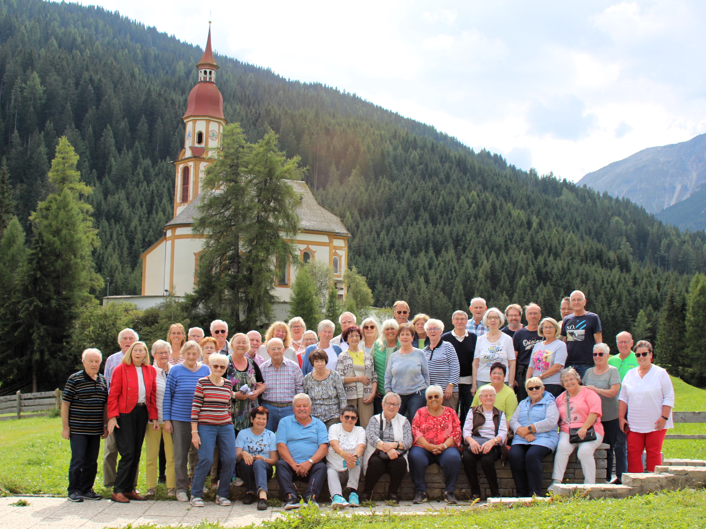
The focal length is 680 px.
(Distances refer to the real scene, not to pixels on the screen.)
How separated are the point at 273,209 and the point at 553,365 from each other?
2877 cm

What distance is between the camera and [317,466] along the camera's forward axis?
345 inches

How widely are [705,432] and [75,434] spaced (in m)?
16.4

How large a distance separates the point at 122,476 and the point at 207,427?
4.06ft

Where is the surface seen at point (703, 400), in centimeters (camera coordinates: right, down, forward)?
(1418, 549, 2773)

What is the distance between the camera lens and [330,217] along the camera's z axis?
5414 cm

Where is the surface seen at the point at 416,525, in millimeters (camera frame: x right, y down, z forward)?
(634, 2630, 6864)

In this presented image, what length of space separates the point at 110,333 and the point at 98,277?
11703 mm

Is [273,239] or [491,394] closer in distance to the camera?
[491,394]

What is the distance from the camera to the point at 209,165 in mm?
38911

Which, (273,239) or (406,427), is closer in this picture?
(406,427)

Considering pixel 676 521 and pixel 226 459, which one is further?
pixel 226 459

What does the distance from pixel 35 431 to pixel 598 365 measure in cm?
1566

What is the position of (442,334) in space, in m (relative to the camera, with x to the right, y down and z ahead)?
(1.35, 1.05, 10.22)

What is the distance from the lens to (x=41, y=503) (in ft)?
26.9

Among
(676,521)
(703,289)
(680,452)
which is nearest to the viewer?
(676,521)

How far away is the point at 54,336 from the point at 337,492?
117ft

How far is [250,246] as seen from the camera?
3668cm

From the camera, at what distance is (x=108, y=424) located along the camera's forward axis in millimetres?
8751

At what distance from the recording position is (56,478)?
1023 cm

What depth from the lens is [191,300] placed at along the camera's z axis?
37.2 m

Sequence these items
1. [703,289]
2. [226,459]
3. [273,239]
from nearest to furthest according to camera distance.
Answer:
[226,459], [273,239], [703,289]

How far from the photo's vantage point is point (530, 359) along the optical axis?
32.8 feet
